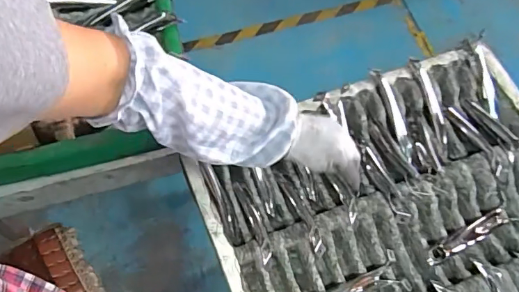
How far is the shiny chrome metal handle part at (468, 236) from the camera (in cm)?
66.3
